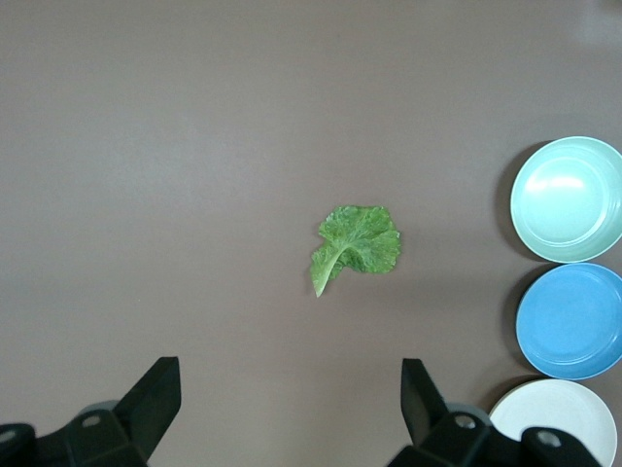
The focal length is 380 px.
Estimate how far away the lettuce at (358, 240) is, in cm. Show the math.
Actual size ≈ 14.4 cm
Edges: (311, 257), (395, 228)
Size in pixels = √((395 − 311)² + (257 − 228)²) = 89 px
Distance from the camera = focal length × actual size / size in pixels = 380 × 14.4 / 89 = 61.5 cm
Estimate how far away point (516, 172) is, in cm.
60.9
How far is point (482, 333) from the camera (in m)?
0.638
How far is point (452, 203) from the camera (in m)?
0.614
